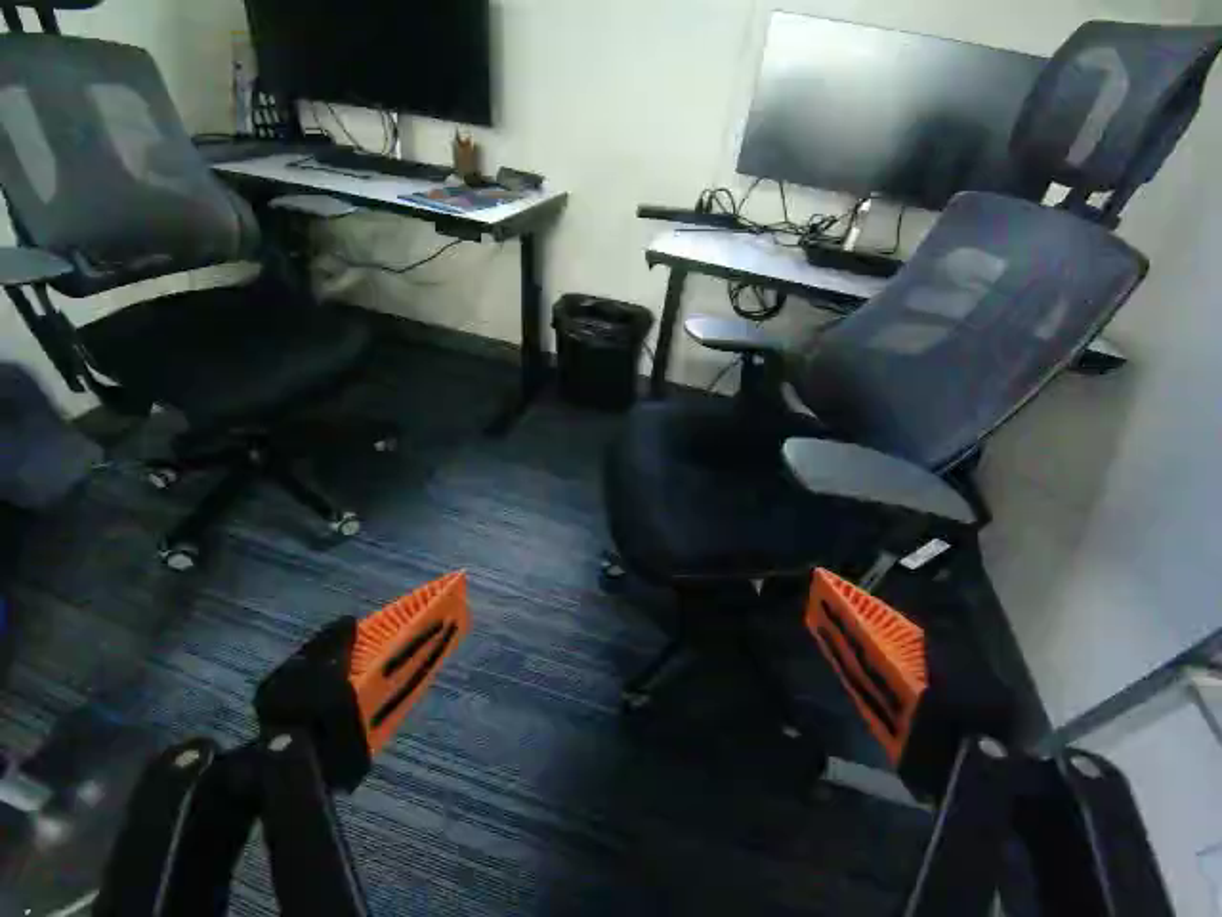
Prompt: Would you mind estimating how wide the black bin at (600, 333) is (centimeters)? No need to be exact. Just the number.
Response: 31

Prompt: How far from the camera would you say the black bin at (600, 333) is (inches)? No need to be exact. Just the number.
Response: 66

